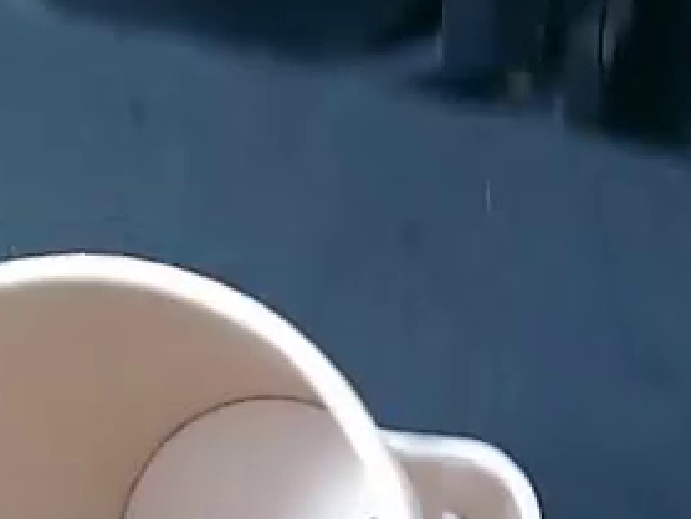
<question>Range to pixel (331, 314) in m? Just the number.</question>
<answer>0.37</answer>
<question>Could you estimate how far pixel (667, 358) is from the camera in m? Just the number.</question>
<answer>0.35</answer>
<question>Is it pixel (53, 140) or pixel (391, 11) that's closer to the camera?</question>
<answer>pixel (53, 140)</answer>
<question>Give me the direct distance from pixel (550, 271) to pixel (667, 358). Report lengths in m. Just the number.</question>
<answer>0.05</answer>
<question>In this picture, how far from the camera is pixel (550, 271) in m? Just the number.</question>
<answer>0.37</answer>
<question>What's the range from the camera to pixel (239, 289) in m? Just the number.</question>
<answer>0.39</answer>
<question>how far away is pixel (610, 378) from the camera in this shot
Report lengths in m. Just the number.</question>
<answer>0.35</answer>
